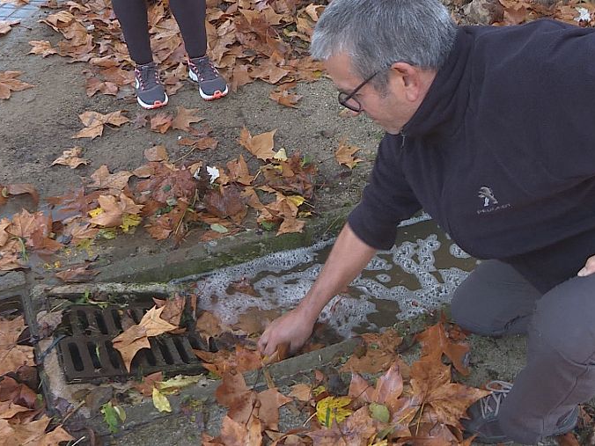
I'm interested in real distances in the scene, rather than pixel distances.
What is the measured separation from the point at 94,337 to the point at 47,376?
0.75ft

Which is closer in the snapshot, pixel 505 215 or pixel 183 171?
pixel 505 215

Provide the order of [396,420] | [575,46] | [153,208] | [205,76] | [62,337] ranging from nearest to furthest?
1. [575,46]
2. [396,420]
3. [62,337]
4. [153,208]
5. [205,76]

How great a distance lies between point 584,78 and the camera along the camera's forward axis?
52.2 inches

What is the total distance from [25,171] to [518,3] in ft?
10.6

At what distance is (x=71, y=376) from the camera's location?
1.97 meters

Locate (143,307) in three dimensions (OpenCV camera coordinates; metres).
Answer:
(-0.59, 0.32, 2.36)

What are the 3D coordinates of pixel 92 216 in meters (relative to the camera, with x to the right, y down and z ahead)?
(-0.89, -0.03, 2.68)

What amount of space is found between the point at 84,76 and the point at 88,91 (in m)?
0.25

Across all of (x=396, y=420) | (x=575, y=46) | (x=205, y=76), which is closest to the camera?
(x=575, y=46)

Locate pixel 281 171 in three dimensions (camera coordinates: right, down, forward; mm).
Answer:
(-77, -245, 2904)

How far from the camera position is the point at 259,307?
8.37 feet

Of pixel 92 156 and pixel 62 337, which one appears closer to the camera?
pixel 62 337

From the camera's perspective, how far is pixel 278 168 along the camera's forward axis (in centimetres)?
291

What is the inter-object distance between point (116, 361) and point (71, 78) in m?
2.30

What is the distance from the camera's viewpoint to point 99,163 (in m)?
3.07

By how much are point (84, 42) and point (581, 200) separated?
361 cm

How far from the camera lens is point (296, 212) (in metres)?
2.66

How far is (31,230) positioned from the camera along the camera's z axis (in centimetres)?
260

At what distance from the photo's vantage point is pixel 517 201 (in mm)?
1522

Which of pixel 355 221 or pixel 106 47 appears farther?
pixel 106 47

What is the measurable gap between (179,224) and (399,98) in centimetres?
135

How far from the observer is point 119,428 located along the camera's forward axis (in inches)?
72.3
